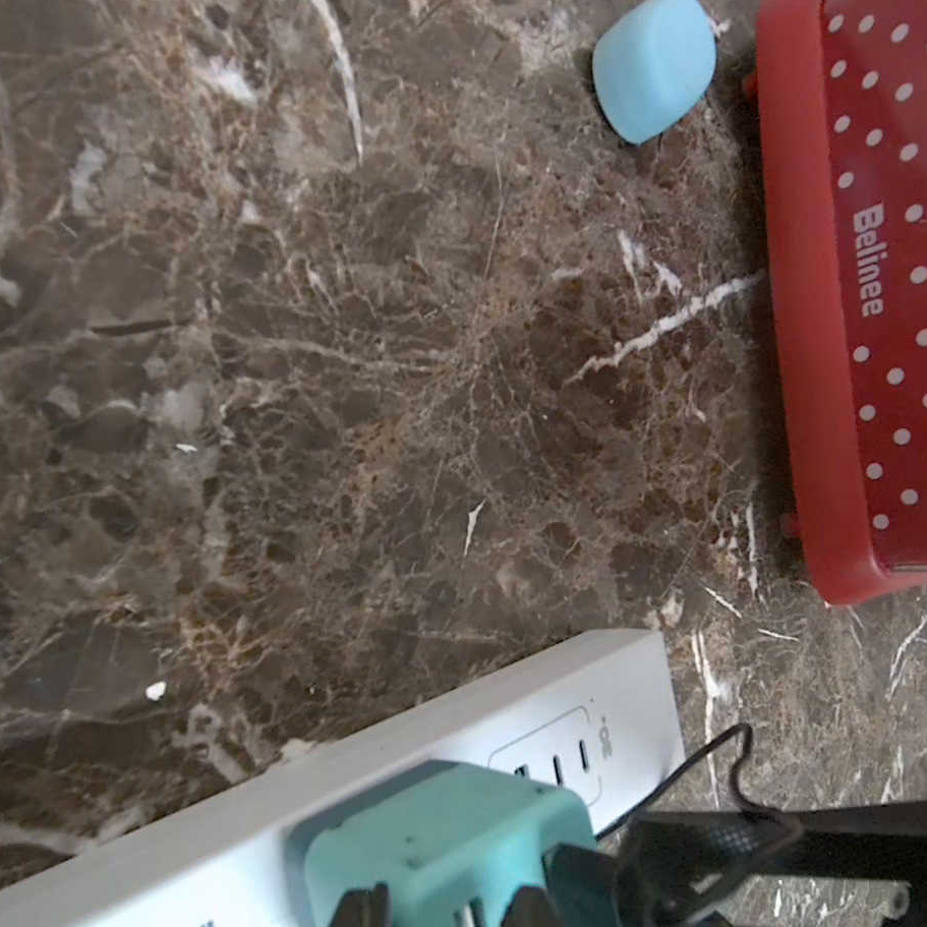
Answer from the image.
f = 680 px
**Question:** Measure the width of the blue case from the image.
**Answer:** 5.6 centimetres

**Question:** distance camera the blue case
**Answer:** 25.1 centimetres

